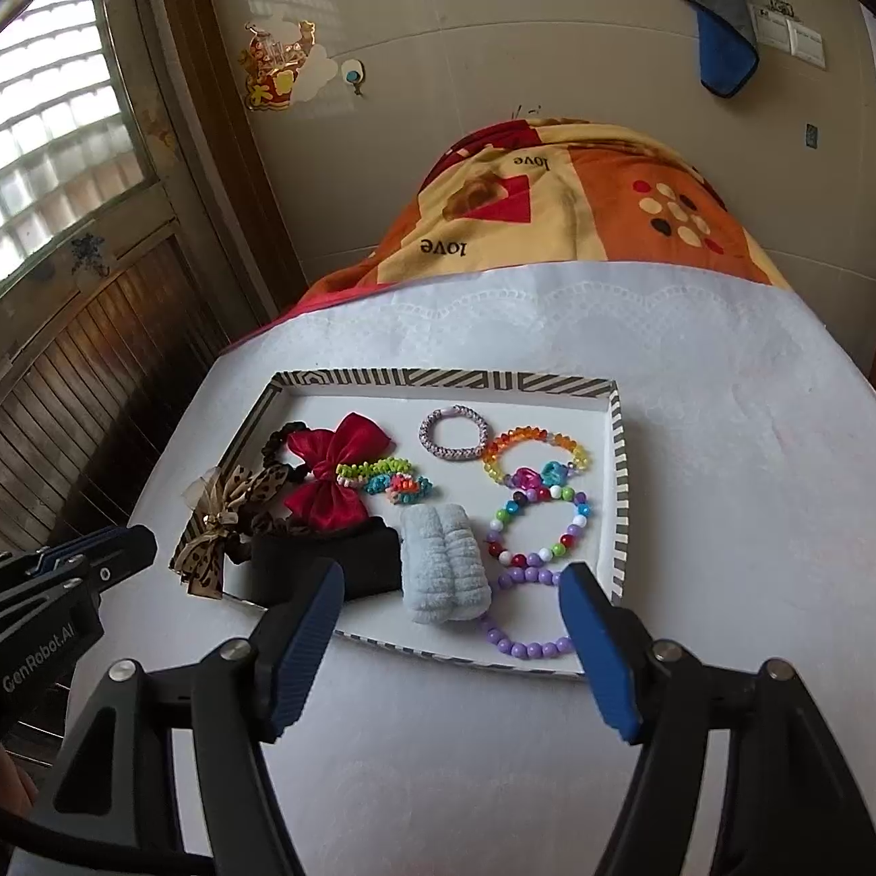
As the image shows it, is the tray at x=579, y=409 left or right of the pale blue fluffy scrunchie?
Answer: right
Suppose the fingers open to 10 centimeters. Is the pale blue fluffy scrunchie narrow enough to slip between them? Reply YES or NO.
Answer: YES
Within the camera frame, is the pale blue fluffy scrunchie situated up or down from the tray at x=579, y=409?
Answer: down
With the tray at x=579, y=409 as the destination, does the pale blue fluffy scrunchie travel closer to the camera or farther from the camera?
Answer: farther
